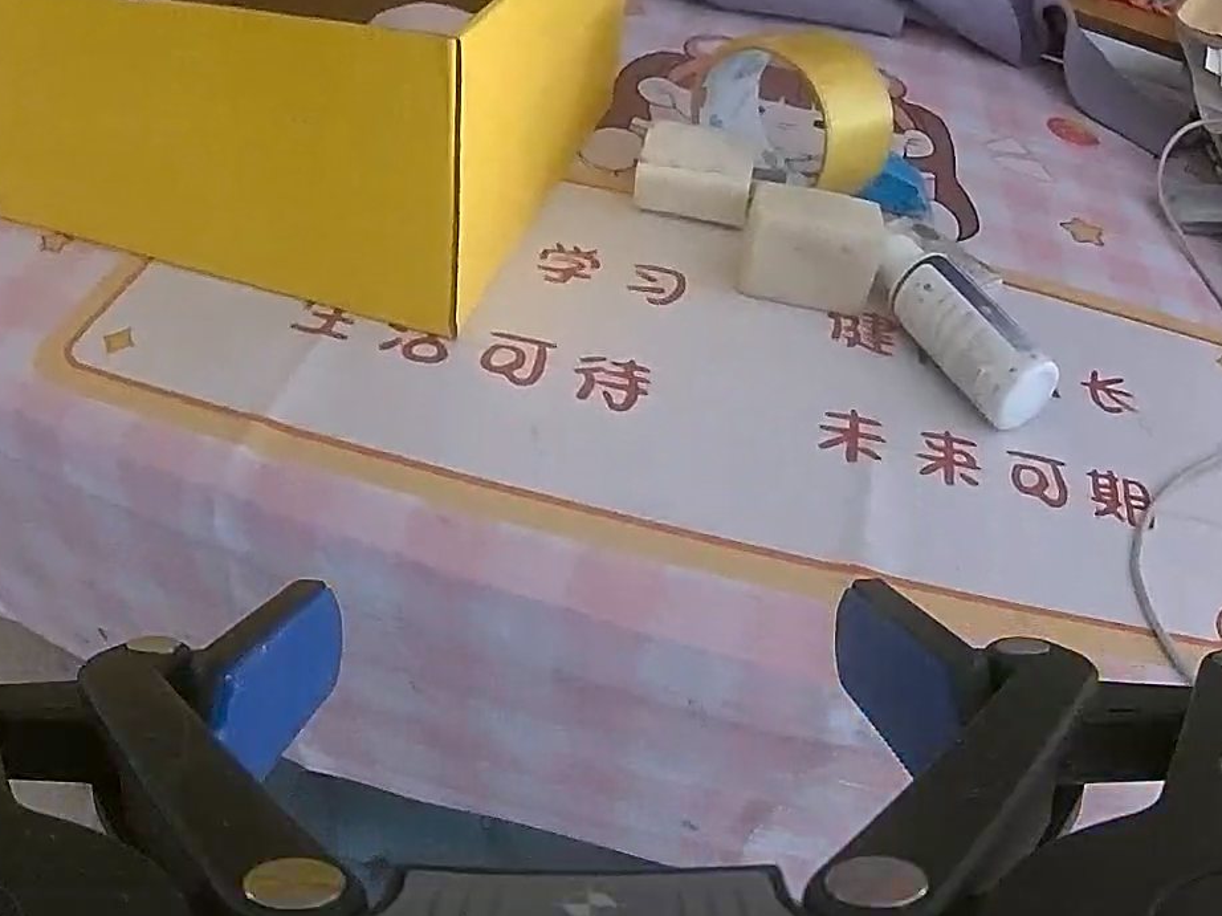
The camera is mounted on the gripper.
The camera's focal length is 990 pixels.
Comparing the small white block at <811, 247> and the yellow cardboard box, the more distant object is the small white block.
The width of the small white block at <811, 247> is five centimetres.
